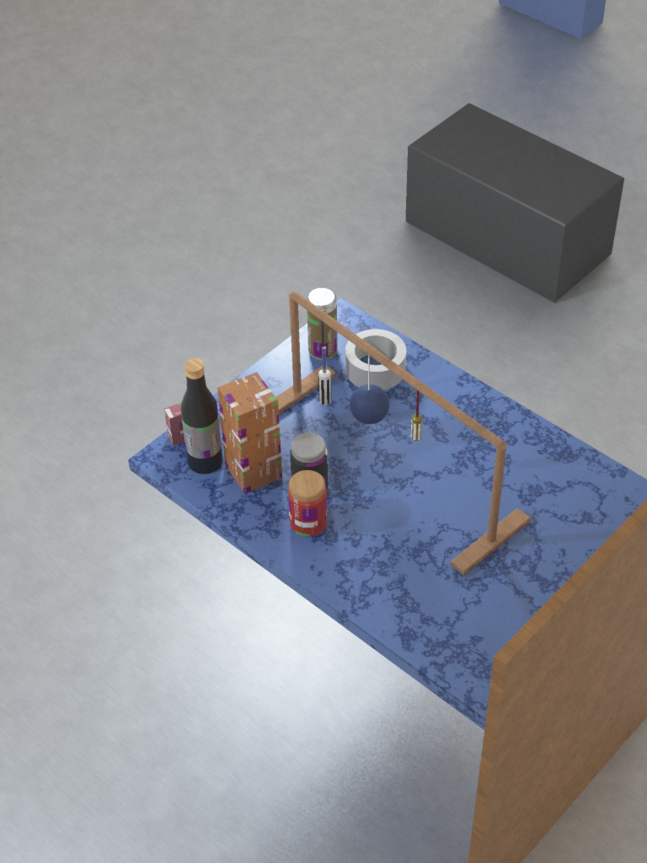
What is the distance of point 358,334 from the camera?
8.509 feet

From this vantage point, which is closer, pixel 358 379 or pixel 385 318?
pixel 358 379

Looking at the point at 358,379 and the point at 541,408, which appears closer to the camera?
the point at 358,379

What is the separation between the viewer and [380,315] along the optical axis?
363.0 cm

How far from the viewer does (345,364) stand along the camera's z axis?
257.9 cm

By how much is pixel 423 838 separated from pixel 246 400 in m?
0.94

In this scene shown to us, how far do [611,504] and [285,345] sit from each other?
0.67 m

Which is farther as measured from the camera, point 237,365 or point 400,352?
point 237,365

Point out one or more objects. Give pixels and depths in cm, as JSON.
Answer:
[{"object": "ball", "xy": [369, 404], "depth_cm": 235.4}]

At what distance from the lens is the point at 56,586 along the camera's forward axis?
3073 mm

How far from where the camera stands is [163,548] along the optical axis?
3.14 metres

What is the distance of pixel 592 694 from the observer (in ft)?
7.89

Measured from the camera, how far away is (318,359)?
262.0 cm

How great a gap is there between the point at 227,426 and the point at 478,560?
0.46m

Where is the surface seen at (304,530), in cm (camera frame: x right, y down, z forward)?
(-3.1, 16.0, 232.5)

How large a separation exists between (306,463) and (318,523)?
9.9 centimetres

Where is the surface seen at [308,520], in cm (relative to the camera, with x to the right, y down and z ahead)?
(-2.4, 14.2, 230.5)

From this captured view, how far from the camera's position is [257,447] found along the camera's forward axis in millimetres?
2342
